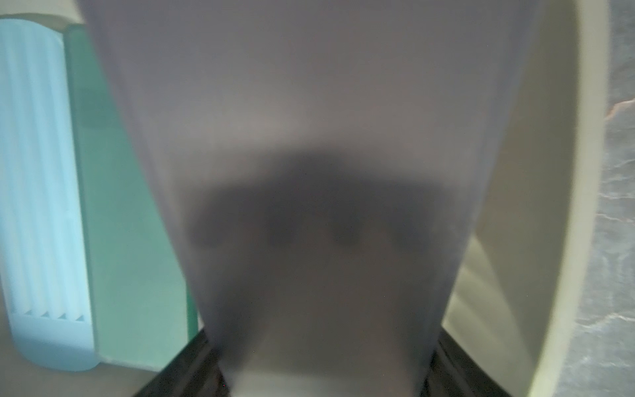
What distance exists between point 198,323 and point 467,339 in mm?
152

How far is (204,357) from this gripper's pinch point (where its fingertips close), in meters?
0.04

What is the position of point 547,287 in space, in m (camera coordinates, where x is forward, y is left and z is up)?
(0.084, -0.086, -0.033)

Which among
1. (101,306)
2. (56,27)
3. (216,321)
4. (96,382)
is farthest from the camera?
(96,382)

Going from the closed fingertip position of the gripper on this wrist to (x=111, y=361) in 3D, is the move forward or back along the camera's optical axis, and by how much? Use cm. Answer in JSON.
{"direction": "forward", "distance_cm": 4.8}

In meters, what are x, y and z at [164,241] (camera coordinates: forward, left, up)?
(0.125, 0.087, -0.025)

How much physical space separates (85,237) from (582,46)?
9.40 inches

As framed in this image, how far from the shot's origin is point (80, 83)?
0.12 m

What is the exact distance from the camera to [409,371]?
2.68 inches

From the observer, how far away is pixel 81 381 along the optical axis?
15.9 centimetres

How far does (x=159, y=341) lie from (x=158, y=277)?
39 mm

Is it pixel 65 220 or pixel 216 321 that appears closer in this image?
pixel 216 321

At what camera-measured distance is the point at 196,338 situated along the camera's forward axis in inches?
2.84

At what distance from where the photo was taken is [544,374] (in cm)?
8.4

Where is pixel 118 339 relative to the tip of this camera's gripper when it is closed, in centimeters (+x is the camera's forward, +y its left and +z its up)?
(4.4, 12.6, -3.5)

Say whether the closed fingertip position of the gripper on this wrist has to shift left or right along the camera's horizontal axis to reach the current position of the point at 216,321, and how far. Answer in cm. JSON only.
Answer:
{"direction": "left", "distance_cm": 2.9}

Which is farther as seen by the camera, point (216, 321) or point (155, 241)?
point (155, 241)

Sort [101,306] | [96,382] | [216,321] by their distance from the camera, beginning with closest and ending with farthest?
[216,321] < [101,306] < [96,382]

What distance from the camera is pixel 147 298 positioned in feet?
0.43

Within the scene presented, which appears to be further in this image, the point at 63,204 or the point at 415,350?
the point at 63,204

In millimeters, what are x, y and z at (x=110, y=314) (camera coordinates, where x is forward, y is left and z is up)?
(138, 129, -70)

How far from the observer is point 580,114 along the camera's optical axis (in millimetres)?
70

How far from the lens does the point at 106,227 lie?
0.13m

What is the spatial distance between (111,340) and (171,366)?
12.6 centimetres

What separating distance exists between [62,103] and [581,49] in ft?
0.76

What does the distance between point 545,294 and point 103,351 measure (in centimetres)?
24.0

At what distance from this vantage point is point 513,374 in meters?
0.09
